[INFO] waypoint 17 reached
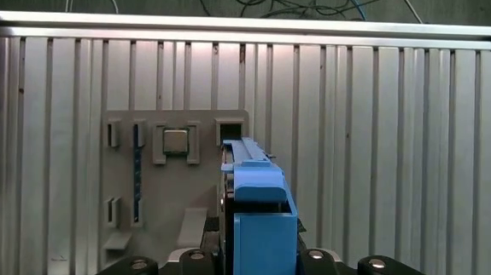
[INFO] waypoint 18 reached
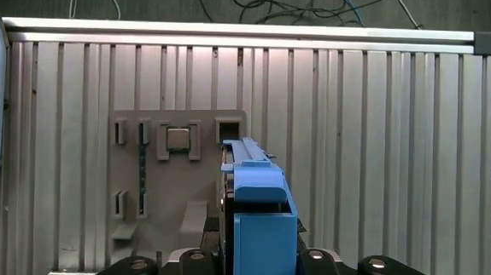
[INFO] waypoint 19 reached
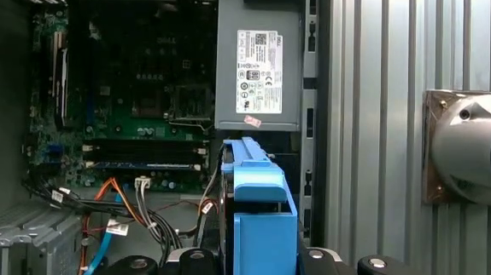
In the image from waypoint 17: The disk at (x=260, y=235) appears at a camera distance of 4 inches.
